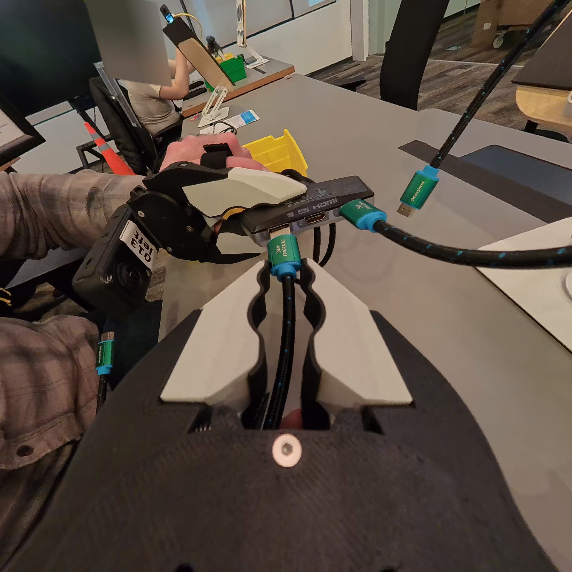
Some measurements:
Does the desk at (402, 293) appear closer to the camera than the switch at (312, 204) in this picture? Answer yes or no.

no

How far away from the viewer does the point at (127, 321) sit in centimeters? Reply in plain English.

It's about 42.4 cm away.

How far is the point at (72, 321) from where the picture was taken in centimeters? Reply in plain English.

That's 40.4 cm.

